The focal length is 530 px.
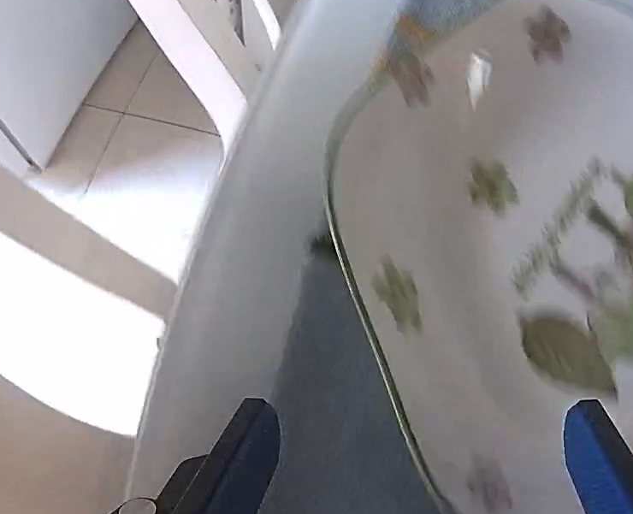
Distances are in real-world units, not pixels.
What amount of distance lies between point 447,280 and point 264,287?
0.055 meters

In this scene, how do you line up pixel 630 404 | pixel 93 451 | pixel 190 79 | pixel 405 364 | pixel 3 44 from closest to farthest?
pixel 405 364 < pixel 630 404 < pixel 93 451 < pixel 190 79 < pixel 3 44

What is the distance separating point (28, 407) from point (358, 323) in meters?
0.196

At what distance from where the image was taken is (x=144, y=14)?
0.974 feet

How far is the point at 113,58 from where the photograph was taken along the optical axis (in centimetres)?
111.7

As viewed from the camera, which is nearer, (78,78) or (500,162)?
(500,162)

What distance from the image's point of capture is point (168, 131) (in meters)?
1.058

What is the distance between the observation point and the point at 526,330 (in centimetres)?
15.2

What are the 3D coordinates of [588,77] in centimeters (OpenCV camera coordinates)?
(9.9, -6.9, 17.0)

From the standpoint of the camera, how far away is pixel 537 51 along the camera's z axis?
166 millimetres

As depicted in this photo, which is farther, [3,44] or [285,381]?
[3,44]

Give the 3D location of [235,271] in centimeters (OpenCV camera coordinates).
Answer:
(-2.5, 0.4, 16.1)

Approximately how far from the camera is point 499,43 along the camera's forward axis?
16.0cm

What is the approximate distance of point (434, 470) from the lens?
110 mm

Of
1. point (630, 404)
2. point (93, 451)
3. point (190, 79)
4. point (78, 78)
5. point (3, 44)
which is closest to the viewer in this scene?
point (630, 404)

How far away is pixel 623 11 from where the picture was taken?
16.2 centimetres

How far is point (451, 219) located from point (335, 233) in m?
0.049

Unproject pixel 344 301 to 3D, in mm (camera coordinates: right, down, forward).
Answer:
(8, 13, 160)

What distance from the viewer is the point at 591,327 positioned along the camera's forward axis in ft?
0.500

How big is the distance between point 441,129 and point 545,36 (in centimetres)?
5.9

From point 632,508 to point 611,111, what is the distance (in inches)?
6.05

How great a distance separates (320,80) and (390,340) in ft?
0.347
